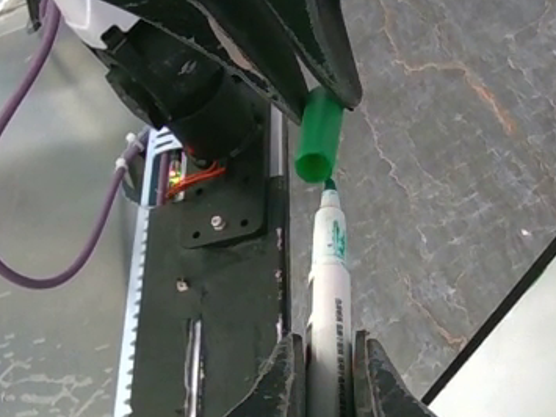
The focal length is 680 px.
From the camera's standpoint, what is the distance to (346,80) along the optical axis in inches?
8.09

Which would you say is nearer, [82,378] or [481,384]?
[481,384]

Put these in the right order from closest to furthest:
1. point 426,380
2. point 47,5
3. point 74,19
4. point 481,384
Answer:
1. point 481,384
2. point 426,380
3. point 74,19
4. point 47,5

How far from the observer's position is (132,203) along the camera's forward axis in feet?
1.896

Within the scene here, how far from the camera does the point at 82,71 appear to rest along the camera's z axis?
0.710m

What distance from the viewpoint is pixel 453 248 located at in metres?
0.427

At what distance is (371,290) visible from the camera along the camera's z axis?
437 mm

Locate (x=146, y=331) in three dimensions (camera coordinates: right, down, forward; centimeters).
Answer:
(-9.4, 9.0, 49.5)

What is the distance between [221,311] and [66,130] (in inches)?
11.35

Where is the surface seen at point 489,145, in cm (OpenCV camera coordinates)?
(14.5, -4.3, 45.7)

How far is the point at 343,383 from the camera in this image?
12.9 cm

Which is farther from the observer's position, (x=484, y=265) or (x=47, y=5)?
(x=47, y=5)

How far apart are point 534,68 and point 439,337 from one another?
0.211 metres

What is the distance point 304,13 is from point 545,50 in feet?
1.195

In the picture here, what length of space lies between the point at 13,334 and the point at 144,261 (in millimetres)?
126

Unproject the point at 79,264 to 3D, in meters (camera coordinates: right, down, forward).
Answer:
(-0.151, 0.044, 0.534)

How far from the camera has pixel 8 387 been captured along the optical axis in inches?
20.71

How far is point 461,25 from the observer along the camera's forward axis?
0.527 meters

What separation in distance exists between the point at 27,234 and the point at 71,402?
18.1 cm

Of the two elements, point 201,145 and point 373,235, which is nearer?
point 373,235

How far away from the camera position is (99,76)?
69.3 centimetres

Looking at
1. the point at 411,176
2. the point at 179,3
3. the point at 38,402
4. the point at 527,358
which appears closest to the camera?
the point at 179,3

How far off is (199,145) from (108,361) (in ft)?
0.567
